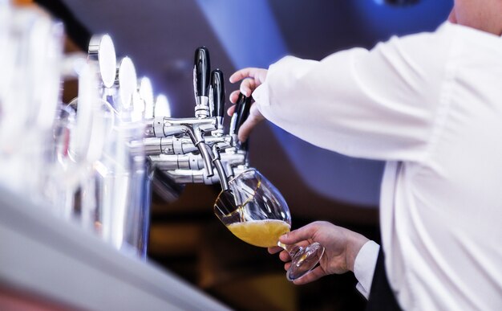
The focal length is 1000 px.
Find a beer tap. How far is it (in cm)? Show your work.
Location: (200, 112)
Edge pixels: (203, 47), (206, 173)
Size in the image = sqrt((206 - 203)^2 + (173 - 47)^2) = 126 px
Physical size: about 20.7 cm
Distance from the camera = focal length * physical size / size in the image = 1000 * 20.7 / 126 = 164.3 cm
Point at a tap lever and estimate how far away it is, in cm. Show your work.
Location: (201, 81)
Edge pixels: (201, 47), (201, 117)
Size in the image = 117 - 47 = 70 px
Physical size: about 11.9 cm
Distance from the camera = focal length * physical size / size in the image = 1000 * 11.9 / 70 = 170.0 cm
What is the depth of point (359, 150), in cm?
147.6
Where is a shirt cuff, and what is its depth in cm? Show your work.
Location: (366, 267)
Edge pixels: (362, 295), (370, 241)
Size in the image = sqrt((370 - 362)^2 + (295 - 241)^2) = 55 px
Physical size: about 9.4 cm
Distance from the camera = focal length * physical size / size in the image = 1000 * 9.4 / 55 = 170.9 cm
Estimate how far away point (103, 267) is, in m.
1.113
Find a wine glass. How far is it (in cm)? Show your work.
Location: (263, 218)
Edge pixels: (228, 182), (312, 268)
Size in the image = sqrt((312 - 228)^2 + (268 - 182)^2) = 120 px
Physical size: about 19.5 cm
Distance from the camera = focal length * physical size / size in the image = 1000 * 19.5 / 120 = 162.5 cm
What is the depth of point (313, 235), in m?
1.742
